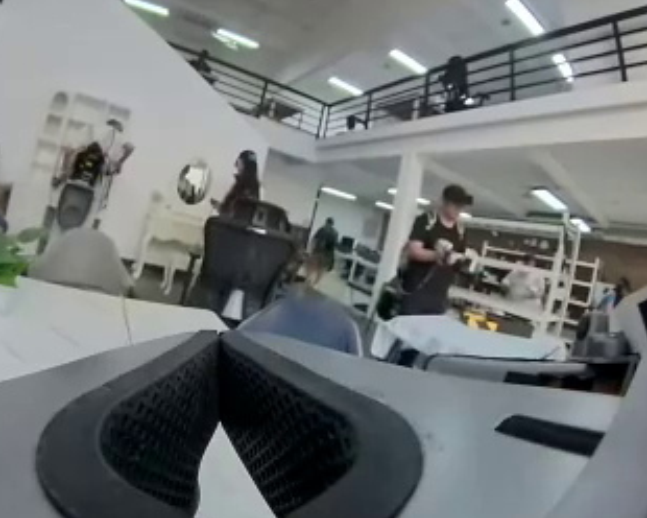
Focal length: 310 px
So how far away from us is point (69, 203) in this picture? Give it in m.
Roughly 2.064 metres.
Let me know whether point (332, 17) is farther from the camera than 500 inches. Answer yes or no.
No.
